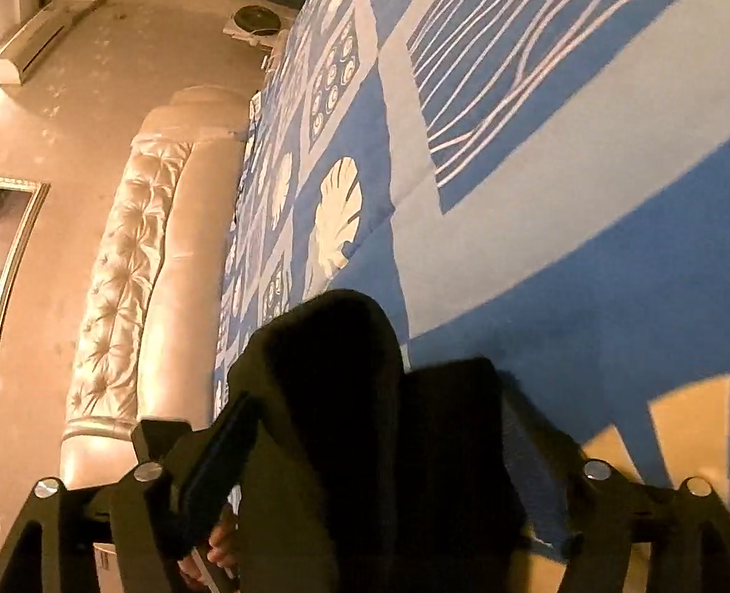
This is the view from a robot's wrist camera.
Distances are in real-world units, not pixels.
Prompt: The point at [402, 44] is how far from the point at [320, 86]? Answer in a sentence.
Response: The real-world distance between the point at [320, 86] and the point at [402, 44] is approximately 26.6 centimeters.

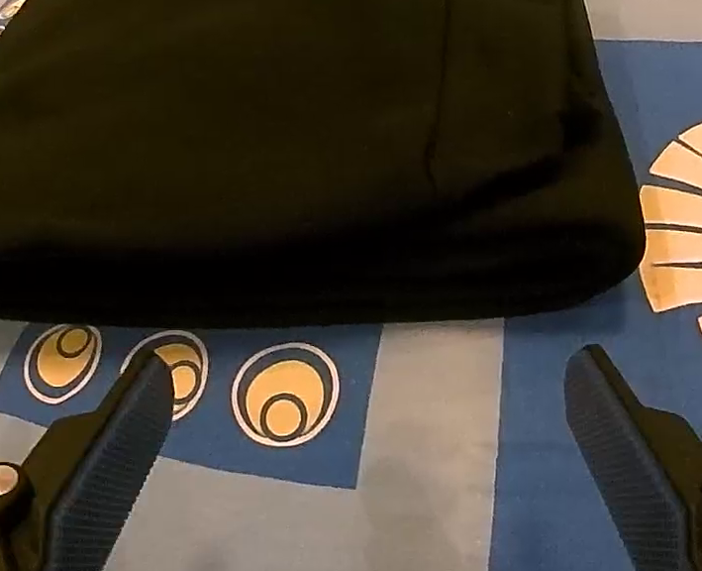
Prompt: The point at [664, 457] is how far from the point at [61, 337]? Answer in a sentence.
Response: The real-world distance between the point at [61, 337] and the point at [664, 457] is approximately 21.1 centimeters.

